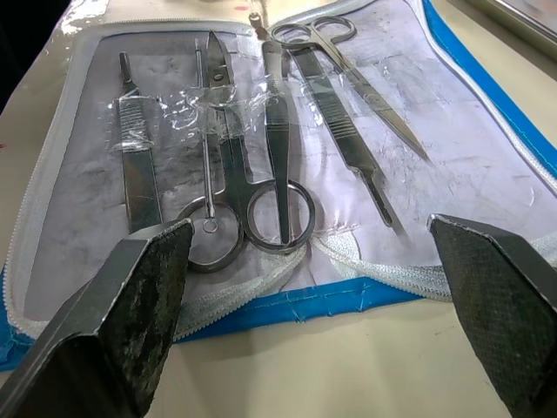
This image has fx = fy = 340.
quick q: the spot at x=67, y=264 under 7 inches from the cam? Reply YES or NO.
YES
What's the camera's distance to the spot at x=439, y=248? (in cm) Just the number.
10
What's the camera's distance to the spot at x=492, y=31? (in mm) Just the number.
193
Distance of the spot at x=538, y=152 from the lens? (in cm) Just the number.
13
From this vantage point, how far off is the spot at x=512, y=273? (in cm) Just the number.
7
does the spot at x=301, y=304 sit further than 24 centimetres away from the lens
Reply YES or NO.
NO
